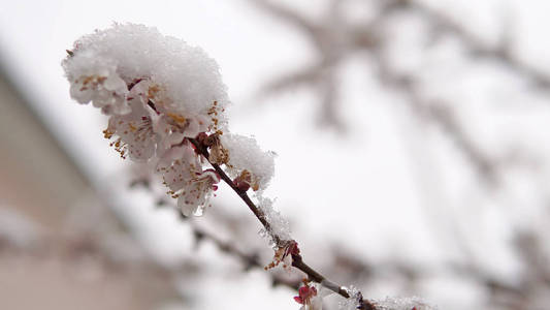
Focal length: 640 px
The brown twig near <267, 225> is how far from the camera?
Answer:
approx. 11.1 inches
